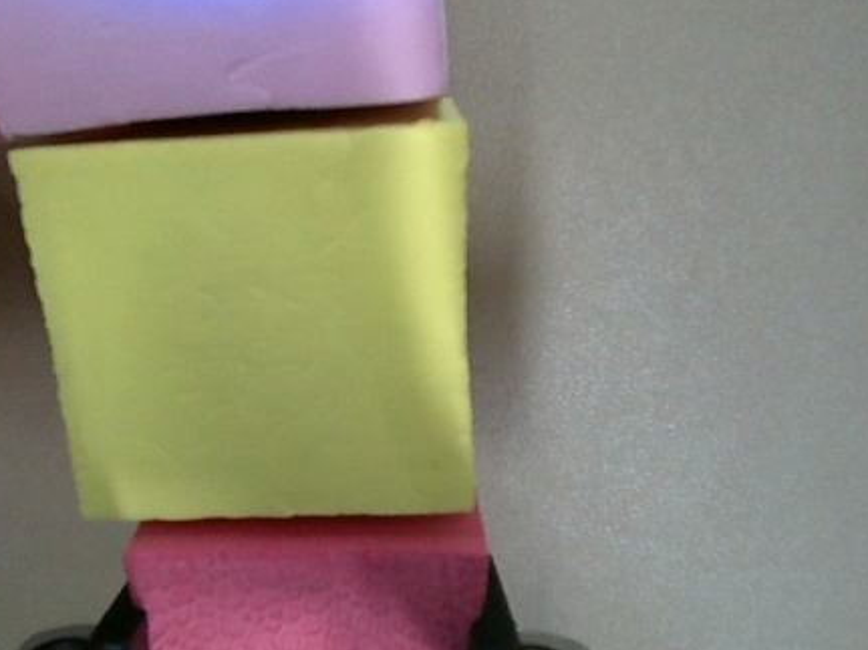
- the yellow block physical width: 6.1 cm
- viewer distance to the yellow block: 11.1 cm
